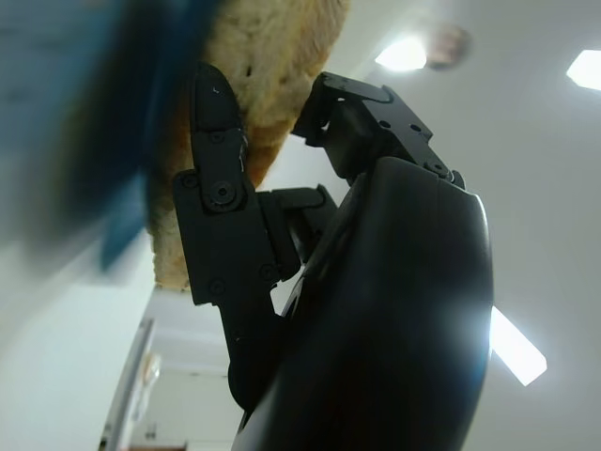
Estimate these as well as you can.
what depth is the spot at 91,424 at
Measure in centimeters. 38.2 cm
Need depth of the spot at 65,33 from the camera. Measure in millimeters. 75 mm
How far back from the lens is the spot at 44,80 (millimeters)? 76 mm
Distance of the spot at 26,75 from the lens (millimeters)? 70 mm
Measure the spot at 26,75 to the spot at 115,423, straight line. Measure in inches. 68.5 in
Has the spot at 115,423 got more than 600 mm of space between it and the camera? yes
